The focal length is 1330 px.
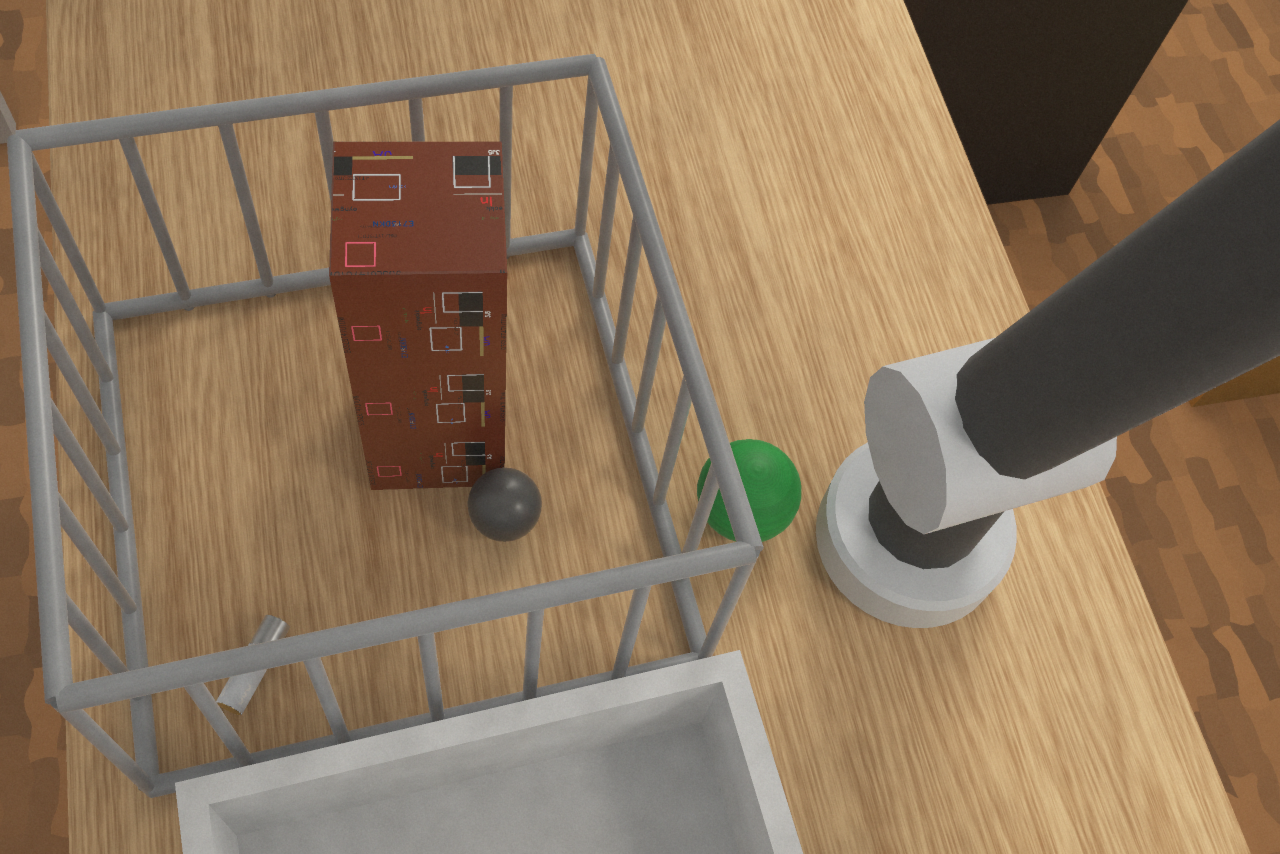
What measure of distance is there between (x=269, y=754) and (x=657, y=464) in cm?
25.9

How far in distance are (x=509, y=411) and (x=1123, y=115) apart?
1657mm

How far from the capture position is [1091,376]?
484 millimetres

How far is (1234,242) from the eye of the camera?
391 mm

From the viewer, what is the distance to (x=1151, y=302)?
0.435 meters

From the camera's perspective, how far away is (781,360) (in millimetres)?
798

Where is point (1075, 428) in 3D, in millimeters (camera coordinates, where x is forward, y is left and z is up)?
(519, -170, -1)

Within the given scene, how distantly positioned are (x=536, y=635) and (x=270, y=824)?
0.573 feet

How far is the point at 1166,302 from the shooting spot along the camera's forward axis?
42.8 cm

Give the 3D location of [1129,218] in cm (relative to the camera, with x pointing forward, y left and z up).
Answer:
(201.2, -73.9, 31.5)

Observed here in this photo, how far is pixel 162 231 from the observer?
707mm

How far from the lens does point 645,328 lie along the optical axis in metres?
0.799

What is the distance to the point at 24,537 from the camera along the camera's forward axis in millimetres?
1617

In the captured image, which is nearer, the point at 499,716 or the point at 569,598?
the point at 569,598

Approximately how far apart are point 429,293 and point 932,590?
31.2cm

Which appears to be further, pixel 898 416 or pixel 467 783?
pixel 467 783

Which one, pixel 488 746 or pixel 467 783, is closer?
pixel 488 746

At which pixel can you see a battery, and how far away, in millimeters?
(249,683), 665 millimeters
